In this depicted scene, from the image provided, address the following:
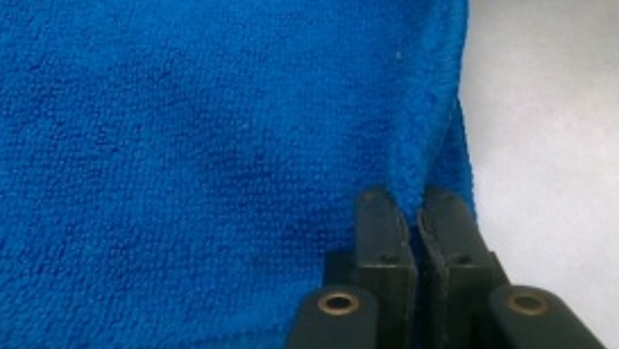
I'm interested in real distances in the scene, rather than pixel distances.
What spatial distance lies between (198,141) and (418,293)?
2.12 inches

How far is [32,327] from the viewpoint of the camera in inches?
3.49

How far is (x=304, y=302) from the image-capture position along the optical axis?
6.9 centimetres

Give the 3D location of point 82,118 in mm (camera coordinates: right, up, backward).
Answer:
(-47, 11, -107)

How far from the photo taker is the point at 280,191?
0.098 meters

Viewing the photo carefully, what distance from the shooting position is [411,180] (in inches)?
3.70

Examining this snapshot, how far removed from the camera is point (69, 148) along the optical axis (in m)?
0.105

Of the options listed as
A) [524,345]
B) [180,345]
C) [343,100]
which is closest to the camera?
[524,345]

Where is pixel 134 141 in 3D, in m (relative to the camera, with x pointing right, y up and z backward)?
(-0.036, 0.007, -0.105)

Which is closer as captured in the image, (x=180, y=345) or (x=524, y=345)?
(x=524, y=345)

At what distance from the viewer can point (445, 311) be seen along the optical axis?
7.1 cm

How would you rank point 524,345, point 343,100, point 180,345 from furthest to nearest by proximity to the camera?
1. point 343,100
2. point 180,345
3. point 524,345

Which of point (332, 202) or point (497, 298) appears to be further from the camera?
point (332, 202)

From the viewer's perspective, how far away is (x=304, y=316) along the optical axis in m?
0.066

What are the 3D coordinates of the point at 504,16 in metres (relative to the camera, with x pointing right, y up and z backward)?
(0.059, 0.048, -0.146)

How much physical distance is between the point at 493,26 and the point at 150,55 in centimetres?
9.6

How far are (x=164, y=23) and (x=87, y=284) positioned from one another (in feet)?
0.209

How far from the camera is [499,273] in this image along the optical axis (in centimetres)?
7.1

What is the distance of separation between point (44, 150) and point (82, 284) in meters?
0.030

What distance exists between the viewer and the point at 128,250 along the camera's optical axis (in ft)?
0.312

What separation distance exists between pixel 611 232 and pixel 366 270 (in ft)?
0.249

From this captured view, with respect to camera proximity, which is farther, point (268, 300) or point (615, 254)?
point (615, 254)
